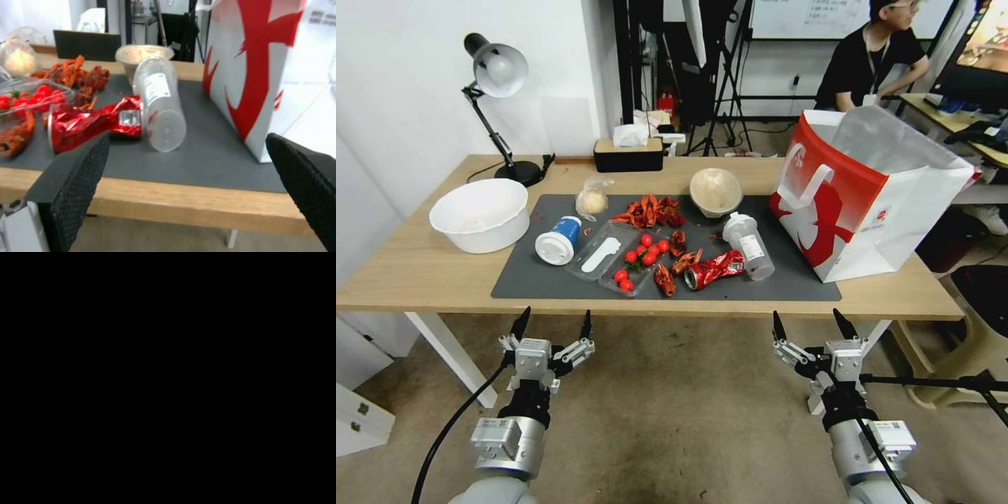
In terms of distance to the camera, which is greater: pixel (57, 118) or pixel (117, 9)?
Pixel (117, 9).
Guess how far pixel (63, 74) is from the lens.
About 47.5 centimetres.
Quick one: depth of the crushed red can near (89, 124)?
About 28.0 centimetres.
